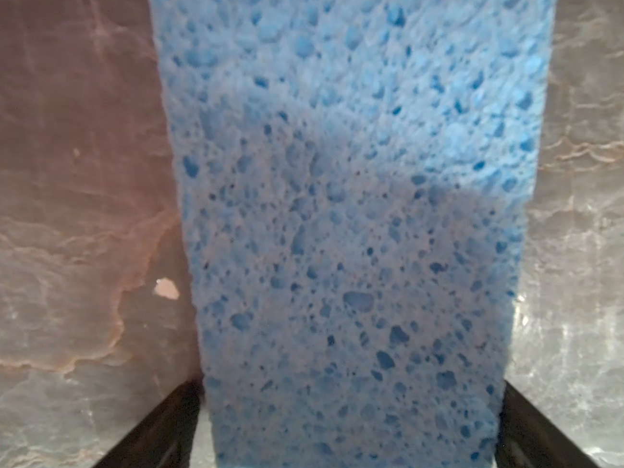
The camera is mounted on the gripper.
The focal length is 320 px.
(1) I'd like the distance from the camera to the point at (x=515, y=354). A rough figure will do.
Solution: 9 centimeters
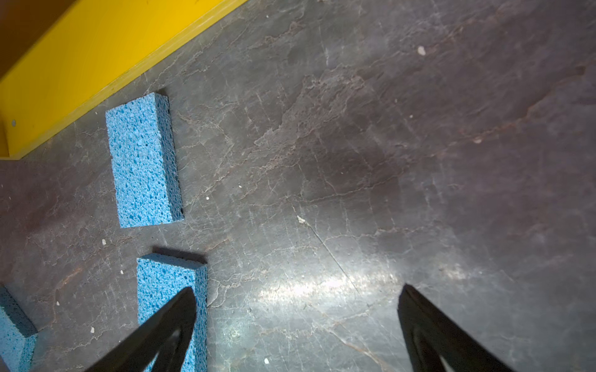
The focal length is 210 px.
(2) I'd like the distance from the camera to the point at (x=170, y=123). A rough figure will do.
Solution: 21 centimeters
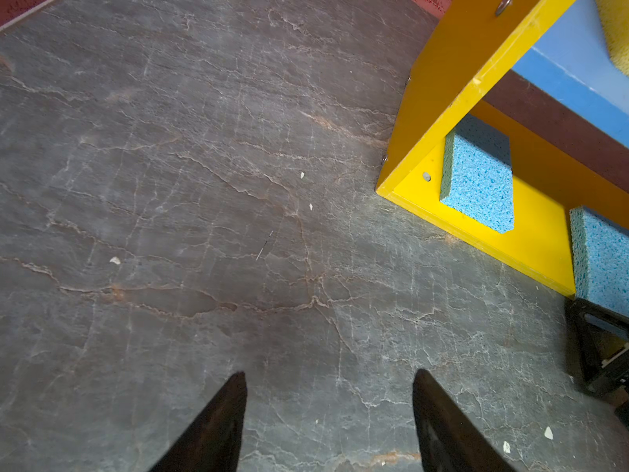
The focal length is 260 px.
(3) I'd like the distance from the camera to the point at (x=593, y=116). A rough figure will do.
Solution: 13 centimeters
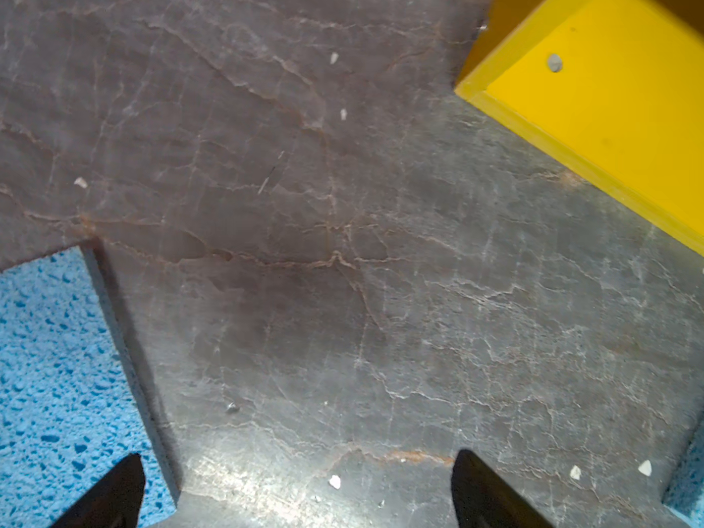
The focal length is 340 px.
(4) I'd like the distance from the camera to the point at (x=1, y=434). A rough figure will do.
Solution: 12 centimeters
